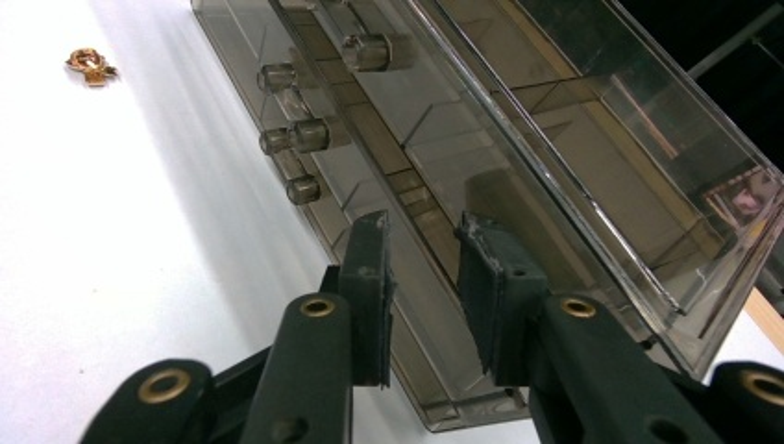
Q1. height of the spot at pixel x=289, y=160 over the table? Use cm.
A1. 1.8

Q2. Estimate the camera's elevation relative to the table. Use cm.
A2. 15.1

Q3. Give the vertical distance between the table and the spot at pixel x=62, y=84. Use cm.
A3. 0.0

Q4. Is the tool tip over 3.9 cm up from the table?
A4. Yes

